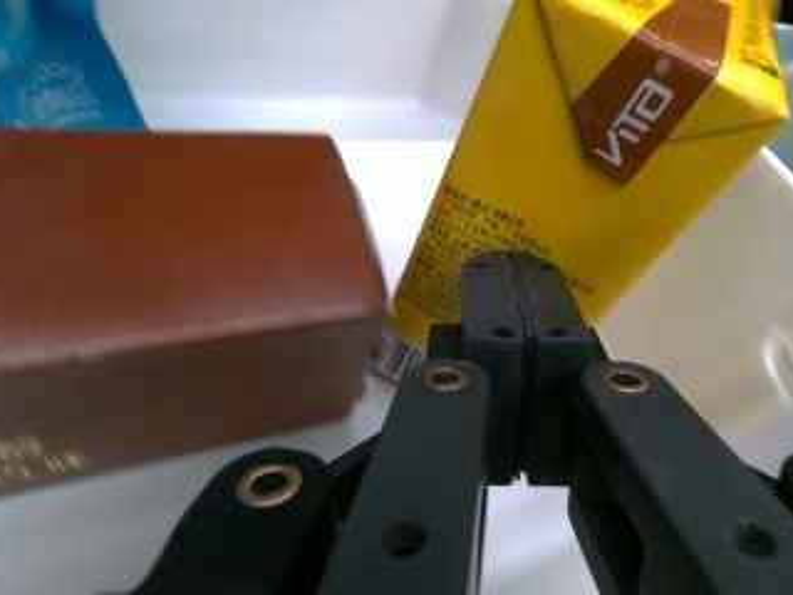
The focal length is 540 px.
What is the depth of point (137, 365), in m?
0.086
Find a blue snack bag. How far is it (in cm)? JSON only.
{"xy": [21, 63], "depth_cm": 11.7}
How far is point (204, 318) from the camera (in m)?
0.088
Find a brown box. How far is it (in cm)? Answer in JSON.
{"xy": [142, 286], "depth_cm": 8.7}
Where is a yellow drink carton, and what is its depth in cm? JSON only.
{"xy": [591, 159], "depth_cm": 8.6}
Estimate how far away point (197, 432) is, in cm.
11.5
